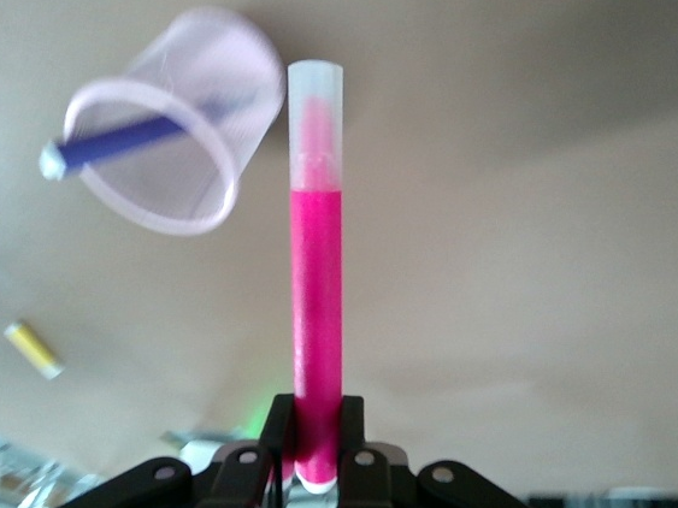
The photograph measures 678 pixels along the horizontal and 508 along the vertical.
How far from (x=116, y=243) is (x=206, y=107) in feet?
0.896

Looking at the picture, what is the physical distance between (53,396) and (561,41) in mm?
907

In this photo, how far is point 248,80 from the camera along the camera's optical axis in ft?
0.894

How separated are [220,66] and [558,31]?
0.184 meters

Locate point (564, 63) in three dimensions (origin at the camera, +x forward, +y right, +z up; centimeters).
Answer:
(25.0, 12.3, 10.5)

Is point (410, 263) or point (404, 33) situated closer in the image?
point (404, 33)

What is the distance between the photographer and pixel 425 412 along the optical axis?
1.890ft

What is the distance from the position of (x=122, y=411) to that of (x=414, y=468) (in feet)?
1.624

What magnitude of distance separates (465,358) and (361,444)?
375 mm

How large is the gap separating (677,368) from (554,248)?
20.1cm

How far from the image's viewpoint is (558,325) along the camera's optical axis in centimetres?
40.9

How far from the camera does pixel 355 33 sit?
263 millimetres

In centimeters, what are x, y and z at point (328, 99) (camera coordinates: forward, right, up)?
(12.8, -0.3, 4.3)

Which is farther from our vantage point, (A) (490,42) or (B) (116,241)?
(B) (116,241)

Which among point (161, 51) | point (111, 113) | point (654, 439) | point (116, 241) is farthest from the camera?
point (654, 439)

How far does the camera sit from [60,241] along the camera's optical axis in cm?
46.8

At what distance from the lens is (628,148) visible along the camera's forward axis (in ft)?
0.910

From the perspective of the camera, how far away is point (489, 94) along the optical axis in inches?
10.69

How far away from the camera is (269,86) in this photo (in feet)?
0.919

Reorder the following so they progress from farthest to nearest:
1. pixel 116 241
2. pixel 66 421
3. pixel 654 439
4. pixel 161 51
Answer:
1. pixel 66 421
2. pixel 654 439
3. pixel 116 241
4. pixel 161 51

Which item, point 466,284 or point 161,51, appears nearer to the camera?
point 161,51

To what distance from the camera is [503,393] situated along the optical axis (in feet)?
1.672

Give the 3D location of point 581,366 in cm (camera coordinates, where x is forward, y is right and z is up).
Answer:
(44.6, 23.7, -11.0)
